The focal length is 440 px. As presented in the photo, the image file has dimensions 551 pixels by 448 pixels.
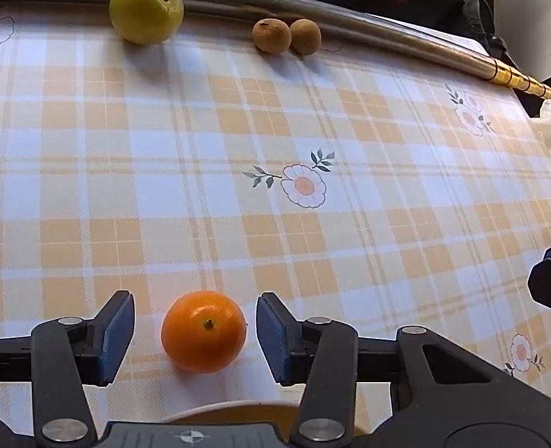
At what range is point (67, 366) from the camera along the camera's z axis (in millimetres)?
76

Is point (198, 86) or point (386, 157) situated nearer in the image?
point (198, 86)

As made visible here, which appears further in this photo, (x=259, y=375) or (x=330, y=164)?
(x=330, y=164)

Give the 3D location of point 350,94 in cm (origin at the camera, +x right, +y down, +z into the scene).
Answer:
(6.1, -10.0, 32.8)

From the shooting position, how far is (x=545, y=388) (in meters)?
0.291

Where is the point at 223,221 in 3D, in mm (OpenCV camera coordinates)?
(-27, -1, 228)

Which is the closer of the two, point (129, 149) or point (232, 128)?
point (129, 149)

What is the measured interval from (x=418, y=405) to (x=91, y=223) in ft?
0.565

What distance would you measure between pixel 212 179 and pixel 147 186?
0.038 meters

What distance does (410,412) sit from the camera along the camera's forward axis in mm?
68

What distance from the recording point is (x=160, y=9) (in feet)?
0.765

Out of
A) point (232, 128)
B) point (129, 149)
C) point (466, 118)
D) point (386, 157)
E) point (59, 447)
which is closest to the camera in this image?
point (59, 447)

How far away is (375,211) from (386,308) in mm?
65

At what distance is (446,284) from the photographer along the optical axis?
0.283 m

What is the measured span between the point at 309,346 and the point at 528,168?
42.3cm

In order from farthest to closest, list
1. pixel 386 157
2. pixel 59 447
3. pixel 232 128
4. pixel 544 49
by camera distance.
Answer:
1. pixel 544 49
2. pixel 386 157
3. pixel 232 128
4. pixel 59 447

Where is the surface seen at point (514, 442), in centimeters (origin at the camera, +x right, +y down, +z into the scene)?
(4.1, 3.5, 5.7)

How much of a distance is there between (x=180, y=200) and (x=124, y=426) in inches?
6.69

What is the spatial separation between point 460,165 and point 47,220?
1.051 feet

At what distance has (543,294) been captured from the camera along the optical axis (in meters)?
0.159

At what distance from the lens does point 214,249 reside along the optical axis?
0.719 ft

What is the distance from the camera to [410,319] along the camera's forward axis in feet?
0.838

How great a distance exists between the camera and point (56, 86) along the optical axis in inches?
8.60
